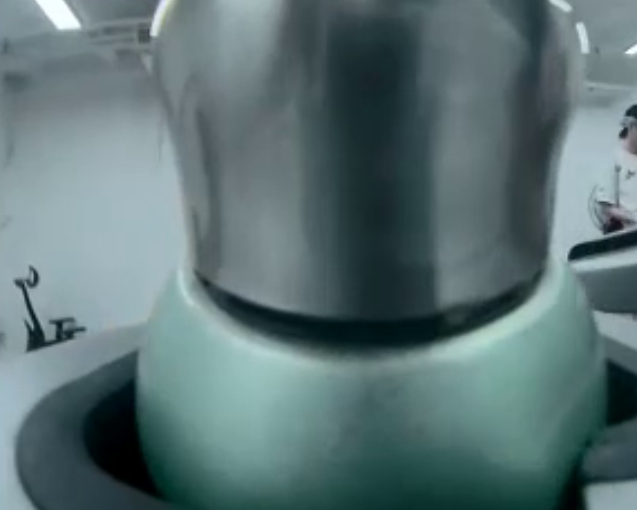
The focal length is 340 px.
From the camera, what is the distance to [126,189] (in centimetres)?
327.3

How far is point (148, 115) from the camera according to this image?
10.684 feet

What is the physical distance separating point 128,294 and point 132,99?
197.6 centimetres

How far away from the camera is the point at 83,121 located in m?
3.183

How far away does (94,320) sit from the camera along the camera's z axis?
3287 millimetres

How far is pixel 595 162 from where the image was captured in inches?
153.80

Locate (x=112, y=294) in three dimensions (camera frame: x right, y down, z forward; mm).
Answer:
(-2020, 463, 3298)

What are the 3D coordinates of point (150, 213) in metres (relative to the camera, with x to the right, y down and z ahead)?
(-1.671, -0.343, 3.310)

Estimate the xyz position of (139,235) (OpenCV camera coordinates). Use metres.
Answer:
(-1.768, -0.119, 3.307)

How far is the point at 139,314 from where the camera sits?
333.7 centimetres

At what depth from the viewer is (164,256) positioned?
3.337 metres

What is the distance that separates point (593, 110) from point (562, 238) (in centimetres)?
233.4

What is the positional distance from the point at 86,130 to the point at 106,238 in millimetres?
1146

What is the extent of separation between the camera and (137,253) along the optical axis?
3.308 metres

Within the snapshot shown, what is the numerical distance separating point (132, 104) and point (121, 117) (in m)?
0.184

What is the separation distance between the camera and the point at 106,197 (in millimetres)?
3253
